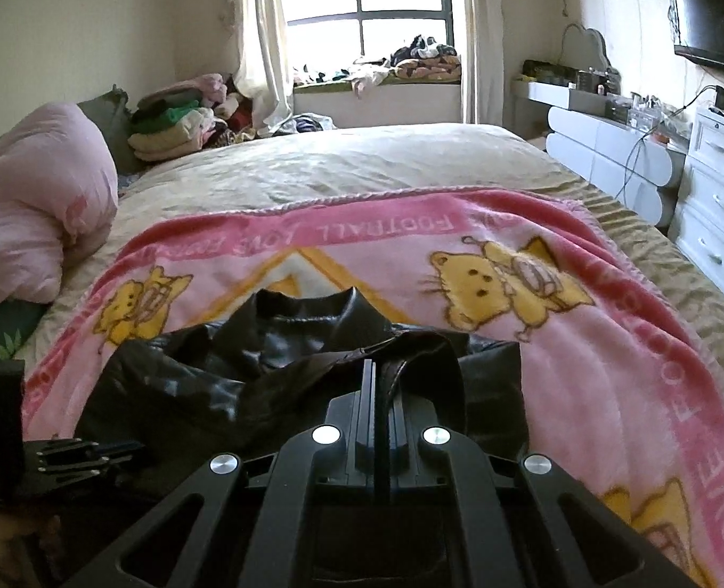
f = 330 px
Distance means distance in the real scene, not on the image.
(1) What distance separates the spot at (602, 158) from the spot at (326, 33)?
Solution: 2.633 metres
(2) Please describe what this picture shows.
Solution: A robot gripper is over a shiny black jacket lying on a pink blanket on a bed, with a window, piles of clothes and white drawers in the background.
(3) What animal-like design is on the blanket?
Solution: Yellow cartoon animals, like bears or cats.
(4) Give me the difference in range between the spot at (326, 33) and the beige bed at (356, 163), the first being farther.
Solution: 1.445 metres
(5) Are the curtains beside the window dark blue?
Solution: No, they are whitish.
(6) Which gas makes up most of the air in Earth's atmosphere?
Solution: Nitrogen.
